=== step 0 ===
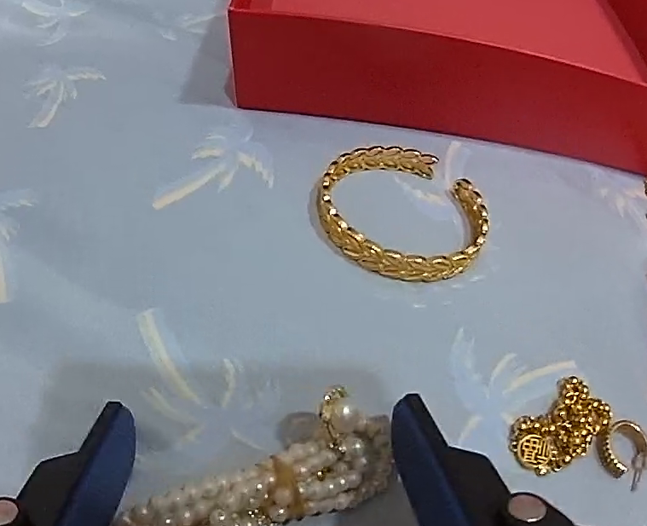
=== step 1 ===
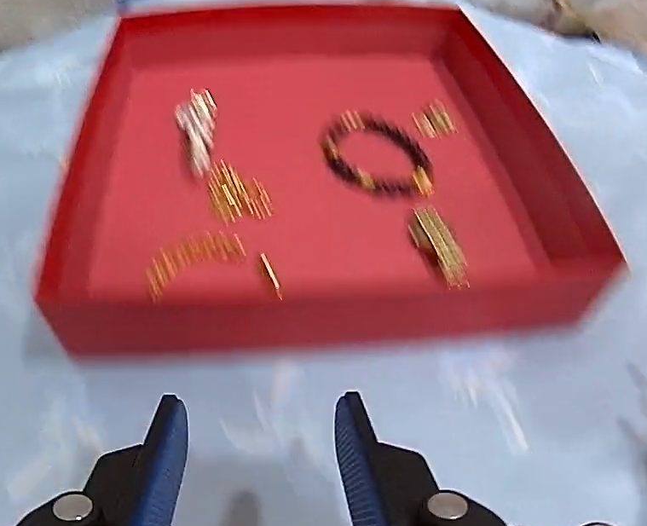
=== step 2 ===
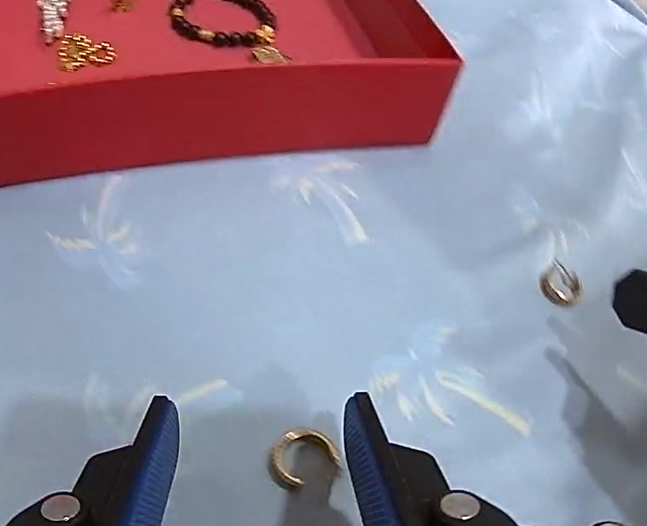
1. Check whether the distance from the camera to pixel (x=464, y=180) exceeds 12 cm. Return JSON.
{"result": true}
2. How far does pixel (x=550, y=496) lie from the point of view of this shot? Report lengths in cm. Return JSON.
{"result_cm": 13.6}
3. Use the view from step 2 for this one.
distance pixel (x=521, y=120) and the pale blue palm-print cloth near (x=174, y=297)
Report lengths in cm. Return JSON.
{"result_cm": 21.2}
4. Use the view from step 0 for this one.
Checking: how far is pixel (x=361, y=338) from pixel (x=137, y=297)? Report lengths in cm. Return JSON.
{"result_cm": 6.5}
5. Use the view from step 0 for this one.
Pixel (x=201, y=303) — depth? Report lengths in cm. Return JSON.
{"result_cm": 14.7}
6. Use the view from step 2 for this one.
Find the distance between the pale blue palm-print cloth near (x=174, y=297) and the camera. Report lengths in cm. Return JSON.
{"result_cm": 16.7}
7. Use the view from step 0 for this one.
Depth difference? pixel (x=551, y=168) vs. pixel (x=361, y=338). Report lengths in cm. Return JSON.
{"result_cm": 6.3}
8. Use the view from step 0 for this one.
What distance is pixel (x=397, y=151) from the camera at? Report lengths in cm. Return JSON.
{"result_cm": 19.1}
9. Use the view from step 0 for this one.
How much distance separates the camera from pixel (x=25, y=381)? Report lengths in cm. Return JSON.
{"result_cm": 12.2}
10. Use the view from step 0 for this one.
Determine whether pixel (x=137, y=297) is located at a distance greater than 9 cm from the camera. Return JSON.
{"result": true}
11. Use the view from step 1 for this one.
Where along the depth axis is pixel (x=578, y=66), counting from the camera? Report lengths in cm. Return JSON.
{"result_cm": 38.4}
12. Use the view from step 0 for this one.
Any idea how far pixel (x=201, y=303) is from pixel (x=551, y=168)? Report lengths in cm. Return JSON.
{"result_cm": 15.6}
